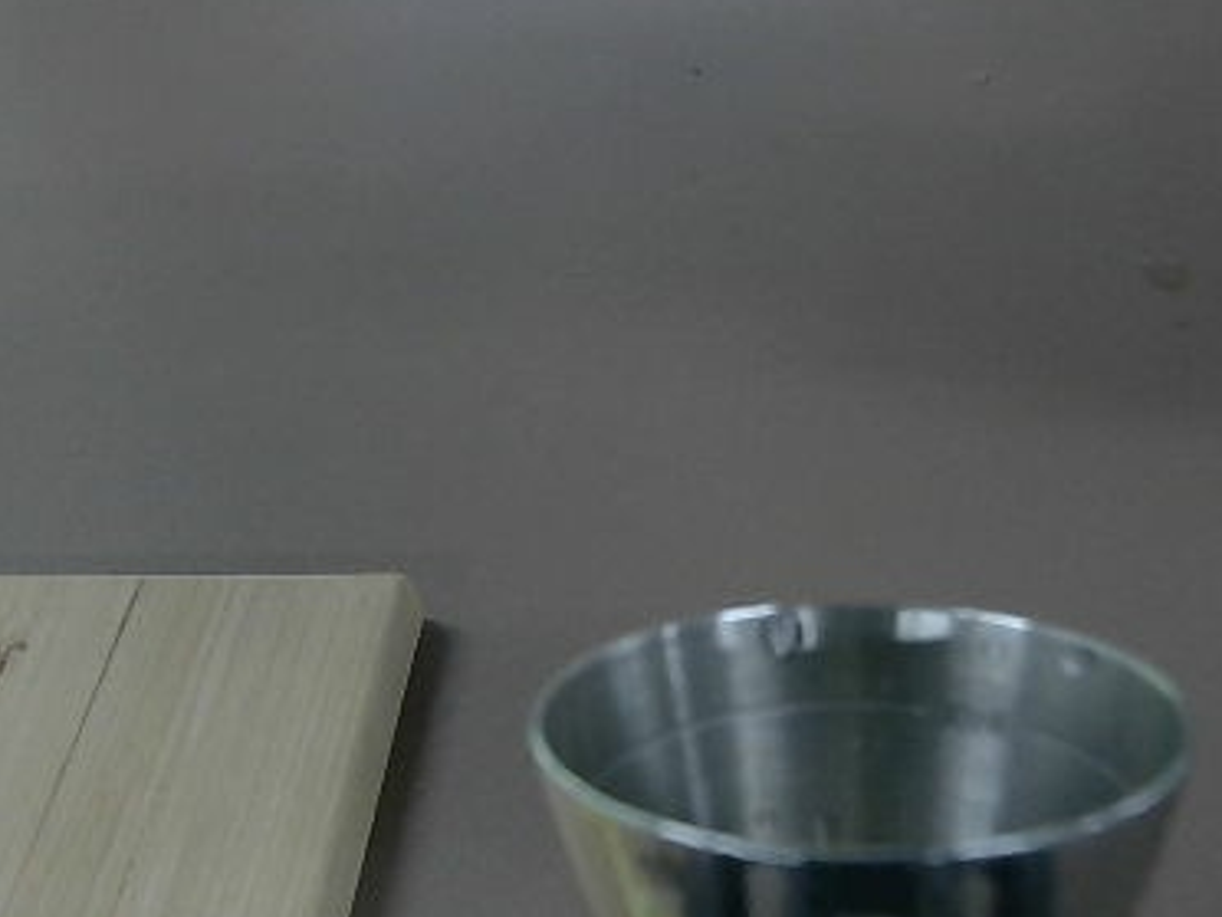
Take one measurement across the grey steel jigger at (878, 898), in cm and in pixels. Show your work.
True size ≈ 4.0 cm
Edge pixels: (586, 898), (1134, 898)
Size in pixels = 1134 − 586 = 548 px
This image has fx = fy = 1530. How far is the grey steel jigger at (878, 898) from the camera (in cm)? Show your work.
Depth = focal length × true size ÷ size in pixels = 1530 × 4.0 ÷ 548 = 11.2 cm
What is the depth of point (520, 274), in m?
0.445
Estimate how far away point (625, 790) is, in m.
0.128
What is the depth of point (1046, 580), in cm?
34.9
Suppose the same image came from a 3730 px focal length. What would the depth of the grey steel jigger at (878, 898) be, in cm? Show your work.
Depth = focal length × true size ÷ size in pixels = 3730 × 4.0 ÷ 548 = 27.2 cm
